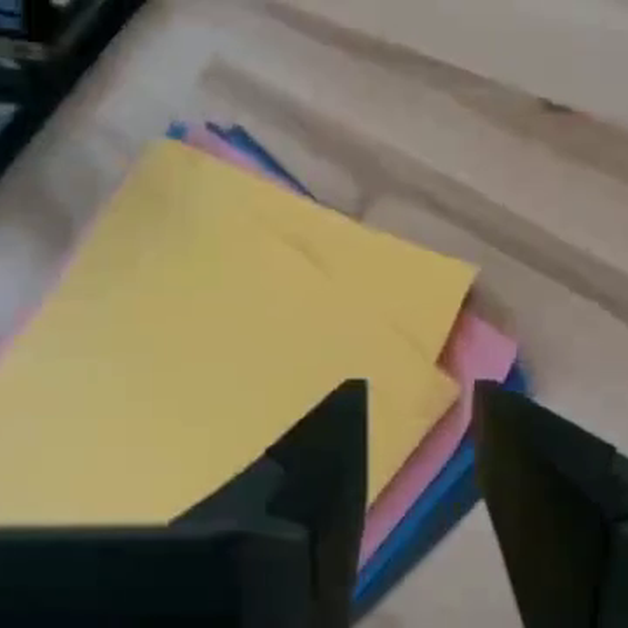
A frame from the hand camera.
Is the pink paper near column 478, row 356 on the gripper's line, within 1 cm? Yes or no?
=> no
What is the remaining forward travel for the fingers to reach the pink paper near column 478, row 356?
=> The pink paper near column 478, row 356: 6.5 cm.
